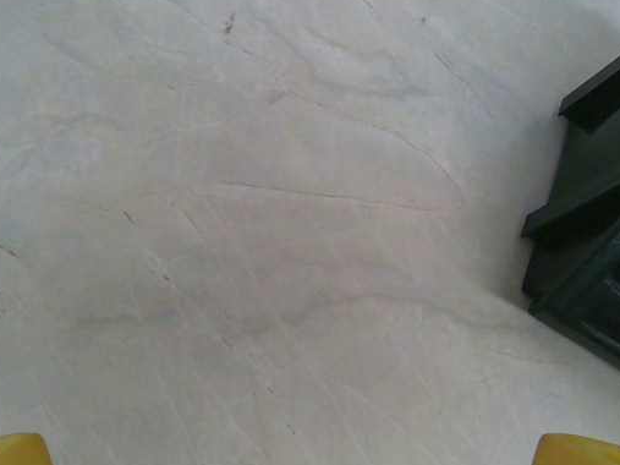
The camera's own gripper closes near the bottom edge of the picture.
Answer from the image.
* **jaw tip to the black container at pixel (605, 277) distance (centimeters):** 14.9
